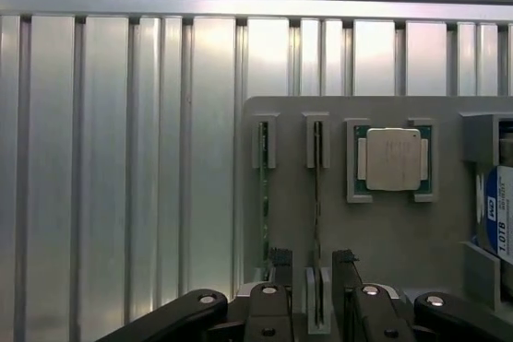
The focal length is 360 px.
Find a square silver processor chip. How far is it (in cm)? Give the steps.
Position in the image: (392, 147)
Edges: (393, 128), (393, 190)
Apparent size = 190 - 128 = 62 px
Actual size ≈ 4.3 cm
Depth = focal length × actual size / apparent size = 360 × 4.3 / 62 = 25.0 cm
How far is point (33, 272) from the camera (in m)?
0.262
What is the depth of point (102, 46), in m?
0.267
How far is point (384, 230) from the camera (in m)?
0.262
